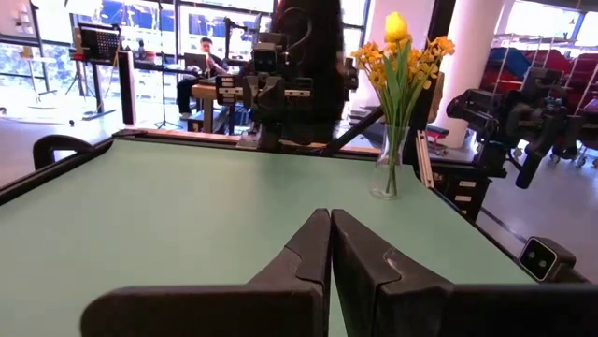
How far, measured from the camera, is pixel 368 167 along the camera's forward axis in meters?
0.759

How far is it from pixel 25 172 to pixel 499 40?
5853 mm

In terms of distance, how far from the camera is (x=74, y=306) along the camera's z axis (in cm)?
28.2

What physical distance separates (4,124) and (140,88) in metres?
1.452

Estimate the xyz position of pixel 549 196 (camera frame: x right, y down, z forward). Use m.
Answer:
(2.770, 0.278, 3.346)

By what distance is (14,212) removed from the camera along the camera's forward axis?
1.341 feet

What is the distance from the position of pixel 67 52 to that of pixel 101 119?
106.6 cm

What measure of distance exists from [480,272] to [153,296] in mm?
466

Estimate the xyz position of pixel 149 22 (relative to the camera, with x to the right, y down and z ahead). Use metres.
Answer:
(-1.997, -1.943, 3.934)

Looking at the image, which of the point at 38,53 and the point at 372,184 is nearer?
the point at 372,184

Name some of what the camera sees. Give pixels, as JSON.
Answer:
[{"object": "clear vase", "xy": [385, 173]}]

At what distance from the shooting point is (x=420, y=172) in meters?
0.729

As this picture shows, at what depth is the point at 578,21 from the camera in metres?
4.270

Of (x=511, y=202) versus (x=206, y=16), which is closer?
(x=511, y=202)

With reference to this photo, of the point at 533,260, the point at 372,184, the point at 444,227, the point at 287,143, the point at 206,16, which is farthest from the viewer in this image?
the point at 206,16

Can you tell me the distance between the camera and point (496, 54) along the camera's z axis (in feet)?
14.881

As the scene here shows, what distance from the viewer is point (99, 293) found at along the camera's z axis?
299 millimetres

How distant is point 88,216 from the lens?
41.9cm
